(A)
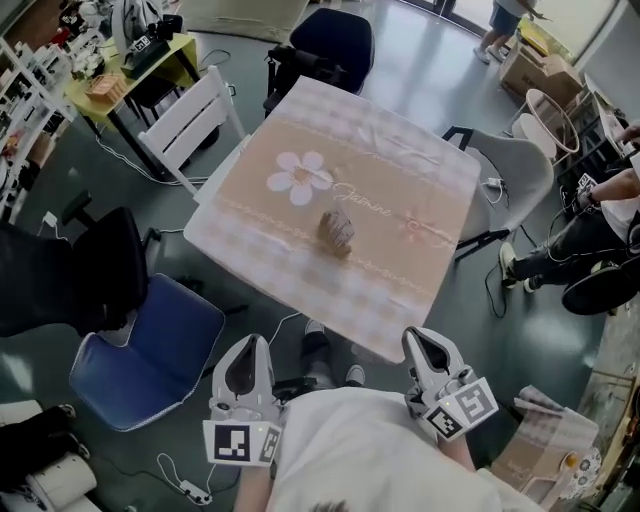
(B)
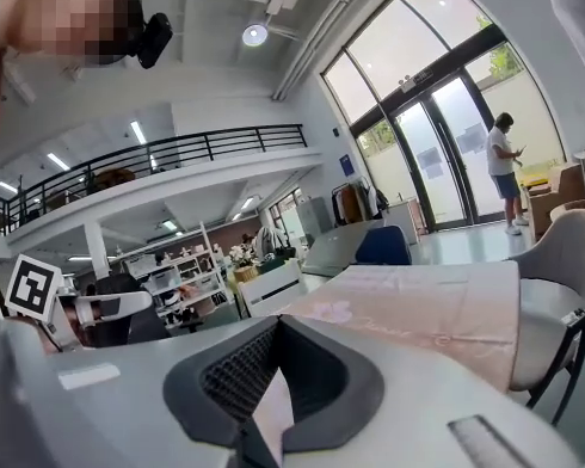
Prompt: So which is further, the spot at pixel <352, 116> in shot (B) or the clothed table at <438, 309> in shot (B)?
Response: The spot at pixel <352, 116> in shot (B)

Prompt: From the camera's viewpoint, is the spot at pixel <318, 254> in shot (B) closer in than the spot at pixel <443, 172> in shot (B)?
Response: No

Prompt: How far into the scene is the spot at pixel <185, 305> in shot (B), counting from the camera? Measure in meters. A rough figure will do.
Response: Roughly 3.0 m

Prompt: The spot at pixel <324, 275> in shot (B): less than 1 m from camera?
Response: No

